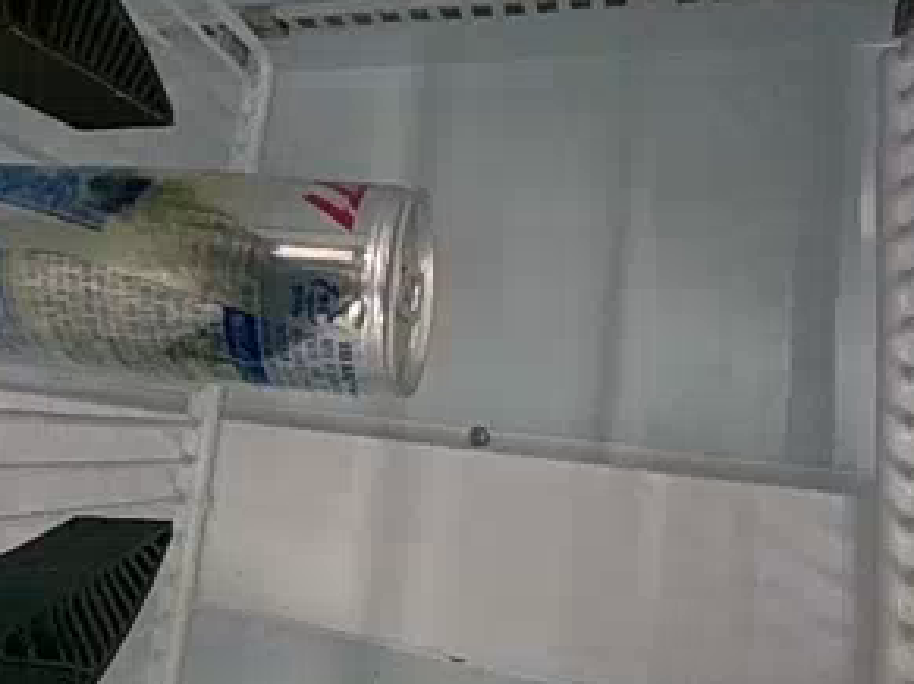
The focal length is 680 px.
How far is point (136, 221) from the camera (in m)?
0.15
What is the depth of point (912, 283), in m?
0.23
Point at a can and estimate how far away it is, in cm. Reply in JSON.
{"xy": [149, 283], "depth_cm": 15.1}
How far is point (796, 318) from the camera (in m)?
0.28
